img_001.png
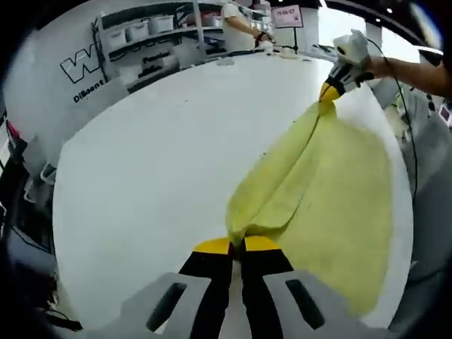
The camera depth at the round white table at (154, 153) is 260 millimetres.
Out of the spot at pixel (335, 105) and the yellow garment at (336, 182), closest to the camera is the yellow garment at (336, 182).
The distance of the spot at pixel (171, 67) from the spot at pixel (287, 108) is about 2093 millimetres.
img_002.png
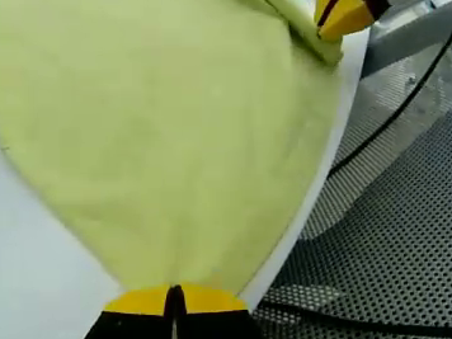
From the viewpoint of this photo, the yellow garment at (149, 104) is 154 millimetres away.
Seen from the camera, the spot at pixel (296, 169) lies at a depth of 171 millimetres.
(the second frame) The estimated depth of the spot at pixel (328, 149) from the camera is 188 millimetres.
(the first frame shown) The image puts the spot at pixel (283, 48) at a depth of 1432 millimetres.
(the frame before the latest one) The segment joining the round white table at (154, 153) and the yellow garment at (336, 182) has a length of 291 millimetres.
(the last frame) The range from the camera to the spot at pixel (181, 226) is 134 millimetres.
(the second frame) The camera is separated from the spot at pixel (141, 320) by 75 millimetres.
